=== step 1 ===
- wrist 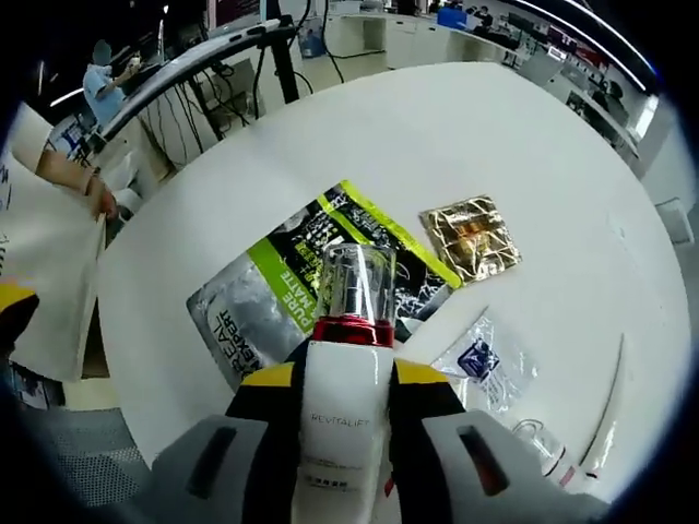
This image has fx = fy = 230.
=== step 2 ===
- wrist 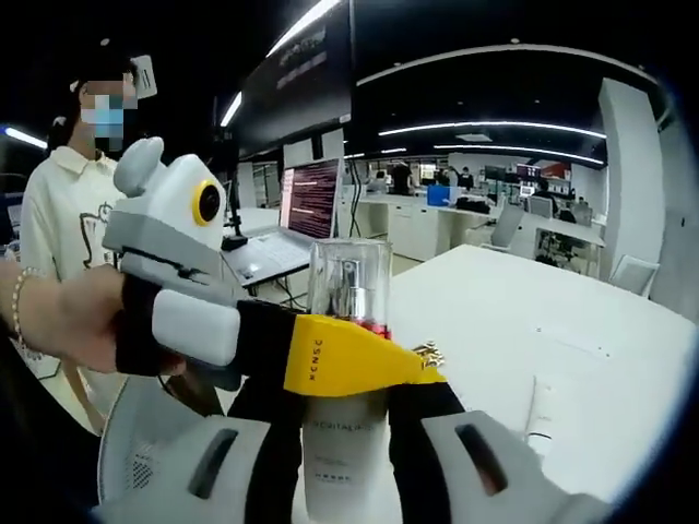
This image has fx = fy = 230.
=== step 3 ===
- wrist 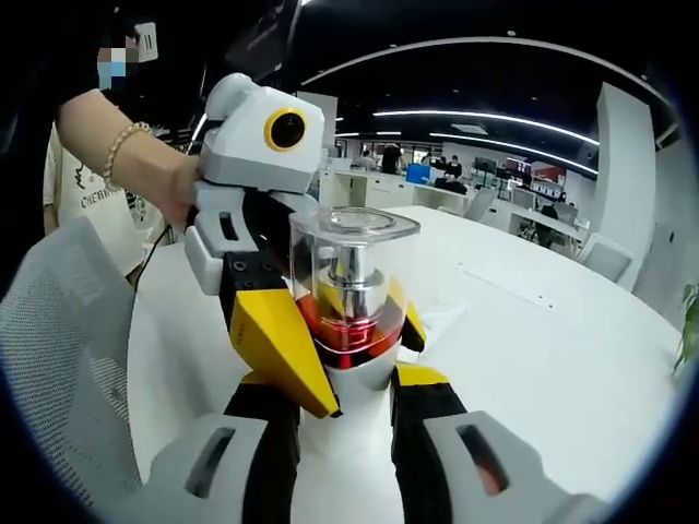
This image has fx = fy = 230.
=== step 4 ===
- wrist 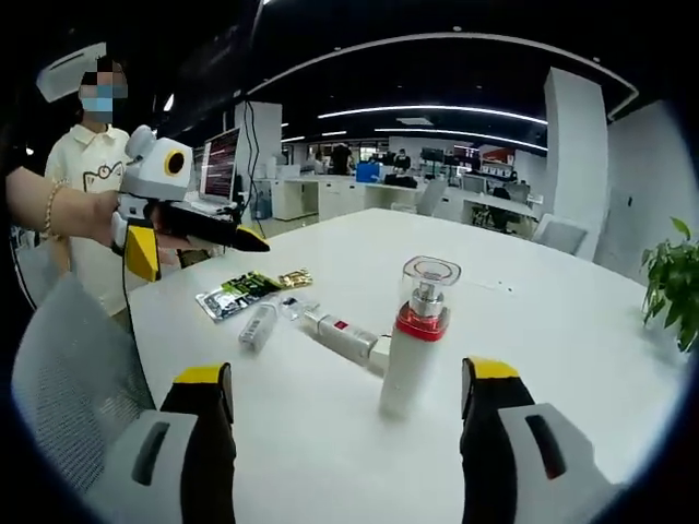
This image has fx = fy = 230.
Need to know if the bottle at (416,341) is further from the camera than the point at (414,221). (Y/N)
N
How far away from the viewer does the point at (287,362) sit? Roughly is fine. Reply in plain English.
About 28cm.
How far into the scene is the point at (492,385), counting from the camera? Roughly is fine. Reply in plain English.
I'd say 7cm.
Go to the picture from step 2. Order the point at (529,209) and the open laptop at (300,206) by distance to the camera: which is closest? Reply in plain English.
Should be the open laptop at (300,206).
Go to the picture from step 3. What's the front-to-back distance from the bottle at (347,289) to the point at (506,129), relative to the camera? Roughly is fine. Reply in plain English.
The point at (506,129) sits 393cm further back.
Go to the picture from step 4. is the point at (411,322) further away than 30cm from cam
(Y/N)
N
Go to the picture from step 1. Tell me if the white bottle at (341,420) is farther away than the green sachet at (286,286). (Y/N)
N
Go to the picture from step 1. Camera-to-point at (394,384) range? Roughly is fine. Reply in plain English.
9cm.
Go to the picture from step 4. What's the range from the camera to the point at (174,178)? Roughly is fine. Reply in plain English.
19cm or so.
